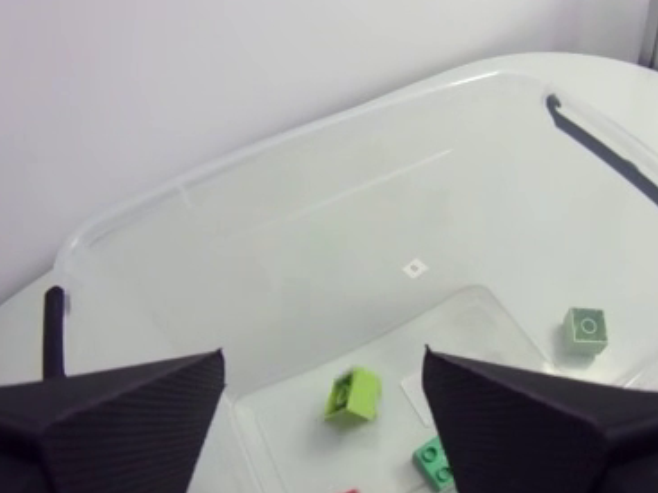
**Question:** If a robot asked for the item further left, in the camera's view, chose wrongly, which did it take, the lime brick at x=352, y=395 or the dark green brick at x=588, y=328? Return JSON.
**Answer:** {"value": "the dark green brick"}

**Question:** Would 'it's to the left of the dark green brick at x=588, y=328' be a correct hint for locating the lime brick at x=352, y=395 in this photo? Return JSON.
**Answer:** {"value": "yes"}

